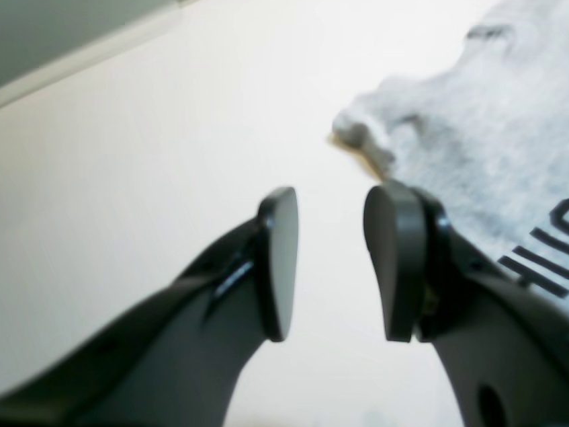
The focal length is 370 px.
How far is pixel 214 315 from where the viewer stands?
0.262 feet

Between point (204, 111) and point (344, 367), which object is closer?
point (344, 367)

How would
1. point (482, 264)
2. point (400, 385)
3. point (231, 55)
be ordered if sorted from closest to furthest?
point (482, 264)
point (400, 385)
point (231, 55)

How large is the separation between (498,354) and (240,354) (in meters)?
0.06

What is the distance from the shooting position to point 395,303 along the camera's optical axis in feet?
0.28

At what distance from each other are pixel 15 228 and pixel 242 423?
1.017ft

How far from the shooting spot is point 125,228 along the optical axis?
0.33m

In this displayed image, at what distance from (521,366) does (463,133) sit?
0.23m

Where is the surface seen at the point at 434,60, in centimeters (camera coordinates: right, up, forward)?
(13.5, 13.7, 31.3)

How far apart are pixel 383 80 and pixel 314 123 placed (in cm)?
7.4

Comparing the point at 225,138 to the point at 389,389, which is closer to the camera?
the point at 389,389

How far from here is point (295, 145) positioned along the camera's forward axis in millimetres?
316

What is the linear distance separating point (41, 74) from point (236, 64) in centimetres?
30.2

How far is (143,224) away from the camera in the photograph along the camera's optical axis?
327 millimetres

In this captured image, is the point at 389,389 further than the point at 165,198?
No

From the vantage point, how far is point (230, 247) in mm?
93

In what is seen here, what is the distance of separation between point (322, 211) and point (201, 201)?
0.11 metres

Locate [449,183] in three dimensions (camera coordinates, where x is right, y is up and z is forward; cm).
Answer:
(11.0, 2.0, 23.1)

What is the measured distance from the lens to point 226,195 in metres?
0.31

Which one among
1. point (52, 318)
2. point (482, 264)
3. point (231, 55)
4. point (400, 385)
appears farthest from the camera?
point (231, 55)

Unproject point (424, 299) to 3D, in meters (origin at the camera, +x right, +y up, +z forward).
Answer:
(0.035, -0.022, 0.086)

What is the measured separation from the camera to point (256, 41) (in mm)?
447

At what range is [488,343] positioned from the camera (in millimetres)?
67
